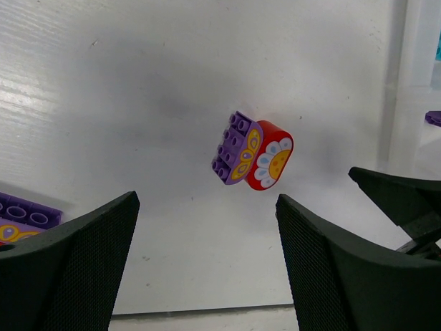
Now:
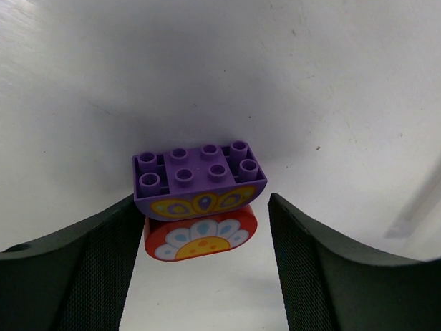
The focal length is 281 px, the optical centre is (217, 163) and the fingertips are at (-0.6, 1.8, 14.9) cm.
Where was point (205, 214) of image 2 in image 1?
[254, 157]
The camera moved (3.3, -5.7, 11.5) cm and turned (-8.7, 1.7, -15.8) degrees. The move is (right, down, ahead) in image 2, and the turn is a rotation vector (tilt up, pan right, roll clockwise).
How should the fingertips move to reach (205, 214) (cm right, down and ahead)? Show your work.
In image 1: (254, 157)
Lens distortion: small
Without the rotation = (254, 157) rotated by (8.7, -1.7, 15.8) degrees = (252, 124)
Disparity in y = 124 − 214 = -90 px
Pixels from centre = 124 − 163 = -39 px
Depth = (focal length × move down − pixels from centre × move ahead) ÷ disparity = (281 × (-5.7) − (-39) × 11.5) ÷ (-90) = (-1601.7 − (-448.5)) ÷ (-90) = -1153.2 ÷ (-90) = 12.8 cm
Right of the camera = (x − centre x) × depth ÷ focal length = (205 − 217) × 12.8 ÷ 281 = -0.5 cm
Down from the camera = (y − centre y) × depth ÷ focal length = (214 − 163) × 12.8 ÷ 281 = 2.3 cm
Offset = (right, down, depth) − fingertips = (-0.5, 2.3, 12.8) − (-0.6, 1.8, 14.9) = (0.1, 0.5, -2.1) cm
Between the fingers? maybe
